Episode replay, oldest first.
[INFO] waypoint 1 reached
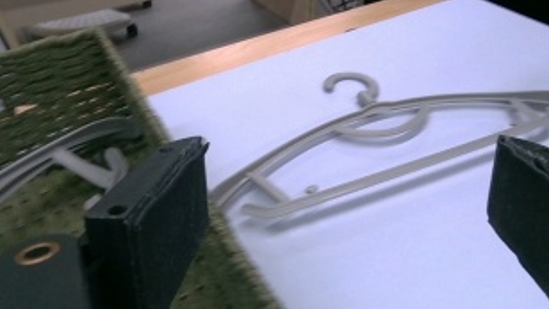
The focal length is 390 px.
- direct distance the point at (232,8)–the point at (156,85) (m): 1.69
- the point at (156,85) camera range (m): 0.50
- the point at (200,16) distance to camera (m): 1.95
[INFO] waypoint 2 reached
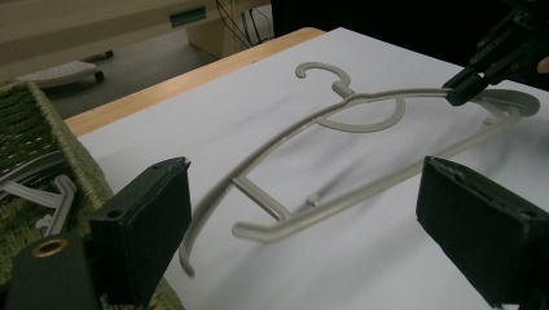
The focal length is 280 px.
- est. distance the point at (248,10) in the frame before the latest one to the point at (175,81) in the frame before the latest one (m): 1.64
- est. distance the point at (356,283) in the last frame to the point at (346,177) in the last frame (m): 0.13
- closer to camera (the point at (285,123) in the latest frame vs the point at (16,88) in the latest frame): point at (16,88) in the latest frame
